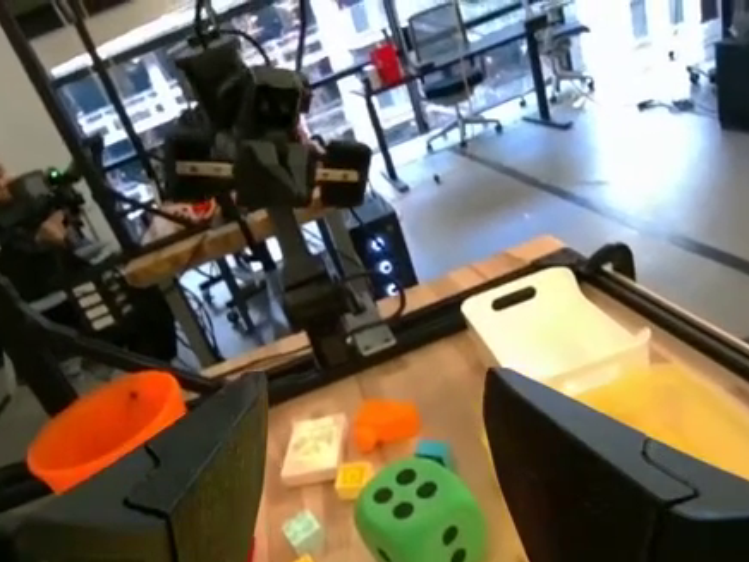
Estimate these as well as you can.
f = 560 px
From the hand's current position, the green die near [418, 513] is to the right.
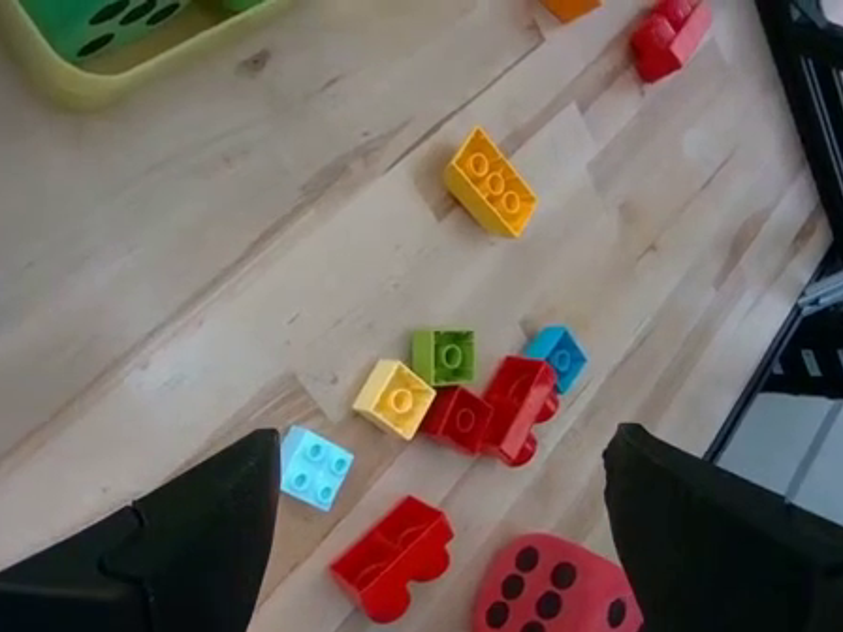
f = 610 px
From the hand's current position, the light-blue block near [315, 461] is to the left.
